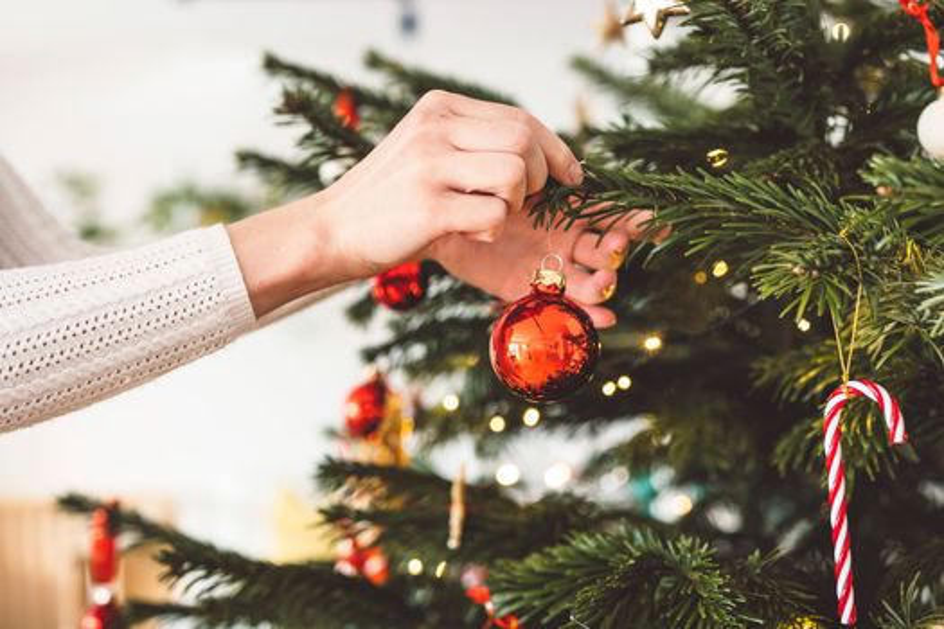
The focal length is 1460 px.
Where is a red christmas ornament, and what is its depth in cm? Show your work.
Location: (543, 342)
Endpoints: (540, 401), (545, 259)
Apparent size = sqrt((545 - 540)^2 + (401 - 259)^2) = 142 px
Actual size: about 6.8 cm
Depth = focal length * actual size / apparent size = 1460 * 6.8 / 142 = 69.9 cm
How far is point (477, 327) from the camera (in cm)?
98.8
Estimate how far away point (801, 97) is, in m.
0.747
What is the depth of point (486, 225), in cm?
69.7
